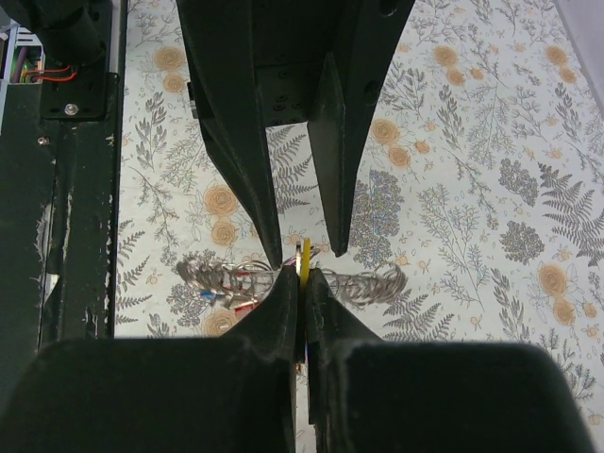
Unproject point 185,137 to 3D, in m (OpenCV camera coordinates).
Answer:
(-0.148, -0.115, 0.453)

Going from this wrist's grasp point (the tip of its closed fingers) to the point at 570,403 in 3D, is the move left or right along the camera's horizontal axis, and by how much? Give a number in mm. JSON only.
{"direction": "right", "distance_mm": 23}

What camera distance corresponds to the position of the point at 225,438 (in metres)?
0.031

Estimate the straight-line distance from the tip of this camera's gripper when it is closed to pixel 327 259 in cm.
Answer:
28.3

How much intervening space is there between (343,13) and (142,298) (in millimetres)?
348

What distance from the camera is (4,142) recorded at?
414 millimetres

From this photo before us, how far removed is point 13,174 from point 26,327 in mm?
171

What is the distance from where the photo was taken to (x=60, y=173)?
1.359 feet

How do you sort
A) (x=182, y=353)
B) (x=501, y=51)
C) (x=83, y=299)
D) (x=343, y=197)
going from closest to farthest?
(x=182, y=353) → (x=343, y=197) → (x=83, y=299) → (x=501, y=51)

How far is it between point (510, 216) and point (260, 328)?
493 mm

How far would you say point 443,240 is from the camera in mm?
461

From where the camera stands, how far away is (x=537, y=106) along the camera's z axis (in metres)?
0.558

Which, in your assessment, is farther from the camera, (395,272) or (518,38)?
(518,38)

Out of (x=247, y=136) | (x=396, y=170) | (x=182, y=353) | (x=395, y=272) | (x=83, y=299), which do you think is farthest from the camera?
(x=396, y=170)

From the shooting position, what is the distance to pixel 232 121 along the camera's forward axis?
13.8 cm

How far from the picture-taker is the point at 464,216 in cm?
47.7

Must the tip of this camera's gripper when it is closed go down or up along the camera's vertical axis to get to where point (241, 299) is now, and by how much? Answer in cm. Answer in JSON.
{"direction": "down", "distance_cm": 5.6}

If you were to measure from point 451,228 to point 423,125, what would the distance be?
0.152 m

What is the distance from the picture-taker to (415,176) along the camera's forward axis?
0.484 m

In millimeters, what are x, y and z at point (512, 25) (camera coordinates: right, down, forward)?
(346, -343, 609)

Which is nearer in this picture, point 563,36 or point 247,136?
point 247,136

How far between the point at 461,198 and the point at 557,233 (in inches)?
5.54

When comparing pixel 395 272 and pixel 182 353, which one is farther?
pixel 395 272

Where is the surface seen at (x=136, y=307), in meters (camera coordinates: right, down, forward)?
(-0.176, 0.080, 0.383)

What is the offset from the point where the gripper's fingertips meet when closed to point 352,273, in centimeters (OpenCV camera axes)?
(5.5, 3.1, 28.1)

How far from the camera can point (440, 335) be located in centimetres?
42.2

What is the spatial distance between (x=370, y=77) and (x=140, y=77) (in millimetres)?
428
